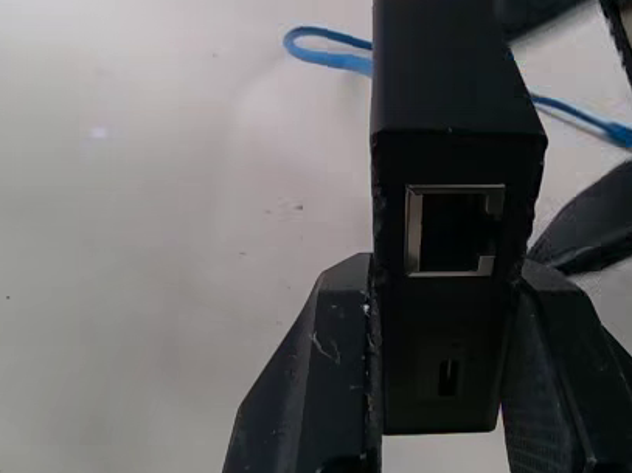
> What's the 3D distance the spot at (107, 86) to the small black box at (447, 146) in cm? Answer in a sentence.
Measured point to point, the spot at (107, 86) and the small black box at (447, 146) are 21.9 cm apart.
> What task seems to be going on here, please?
Gripping a small black networking device
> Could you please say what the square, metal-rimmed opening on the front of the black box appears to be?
It appears to be an Ethernet port.
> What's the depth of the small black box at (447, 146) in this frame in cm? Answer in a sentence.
The depth at the small black box at (447, 146) is 7.2 cm.
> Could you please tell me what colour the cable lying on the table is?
Blue
